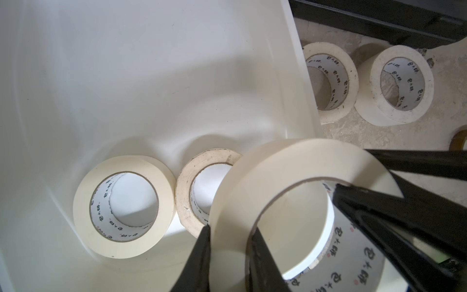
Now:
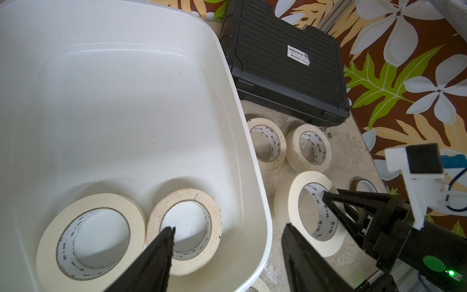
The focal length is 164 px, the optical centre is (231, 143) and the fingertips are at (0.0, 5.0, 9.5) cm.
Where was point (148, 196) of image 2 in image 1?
[175, 156]
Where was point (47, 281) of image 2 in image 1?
[87, 241]
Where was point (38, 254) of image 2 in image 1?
[74, 216]
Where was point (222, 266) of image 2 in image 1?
[264, 236]
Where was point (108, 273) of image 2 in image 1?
[143, 236]
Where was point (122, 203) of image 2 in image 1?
[145, 167]
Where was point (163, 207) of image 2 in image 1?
[191, 171]
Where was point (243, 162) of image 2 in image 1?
[292, 111]
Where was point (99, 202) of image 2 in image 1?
[121, 166]
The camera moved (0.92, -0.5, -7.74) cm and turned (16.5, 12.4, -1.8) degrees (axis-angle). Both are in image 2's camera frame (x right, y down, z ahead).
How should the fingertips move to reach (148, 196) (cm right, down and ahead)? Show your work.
Same point in image 1: (175, 156)
Lens distortion: small
With the camera's turn undone = (175, 156) rotated by (-16.5, -12.4, 1.8) degrees = (124, 208)
Parallax in x = 124 - 148 = -24 px
Pixels from centre = 124 - 231 = -107 px
Depth = (focal length · move right - pixels from centre · move ahead) / parallax = (164 · 0.92 - (-107) · (-7.74)) / (-24) = (150.88 - 828.18) / (-24) = -677.3 / (-24) = 28.2 cm
Right of the camera ≈ -14.4 cm
Down from the camera ≈ 8.5 cm
From the fingertips = (right, down, depth) - fingertips = (-14.4, 8.5, 28.2) - (0.0, 5.0, 9.5) = (-14.4, 3.5, 18.7) cm
Between the fingers? no
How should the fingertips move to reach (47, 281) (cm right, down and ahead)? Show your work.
Same point in image 1: (87, 241)
Lens distortion: small
With the camera's turn undone = (87, 241) rotated by (-16.5, -12.4, 1.8) degrees = (-71, 367)
Parallax in x = -71 - 47 = -118 px
Pixels from centre = -71 - 231 = -302 px
Depth = (focal length · move right - pixels from centre · move ahead) / parallax = (164 · 0.92 - (-302) · (-7.74)) / (-118) = (150.88 - 2337.48) / (-118) = -2186.6 / (-118) = 18.5 cm
Right of the camera ≈ -20.9 cm
Down from the camera ≈ 14.6 cm
From the fingertips = (right, down, depth) - fingertips = (-20.9, 14.6, 18.5) - (0.0, 5.0, 9.5) = (-20.9, 9.6, 9.0) cm
Between the fingers? no
